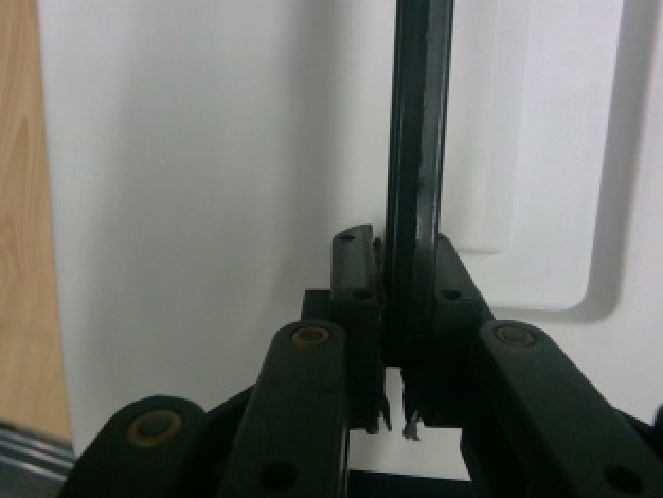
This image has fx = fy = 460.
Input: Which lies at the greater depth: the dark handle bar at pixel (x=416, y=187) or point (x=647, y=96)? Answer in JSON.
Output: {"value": "point (x=647, y=96)"}
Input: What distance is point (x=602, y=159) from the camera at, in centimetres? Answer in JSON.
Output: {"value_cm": 16.2}
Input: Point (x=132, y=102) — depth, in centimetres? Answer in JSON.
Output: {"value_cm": 17.9}
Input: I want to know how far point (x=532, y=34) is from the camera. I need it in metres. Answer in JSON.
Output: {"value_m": 0.158}
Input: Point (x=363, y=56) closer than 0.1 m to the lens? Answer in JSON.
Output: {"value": false}
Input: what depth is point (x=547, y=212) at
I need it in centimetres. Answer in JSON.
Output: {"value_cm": 16.8}
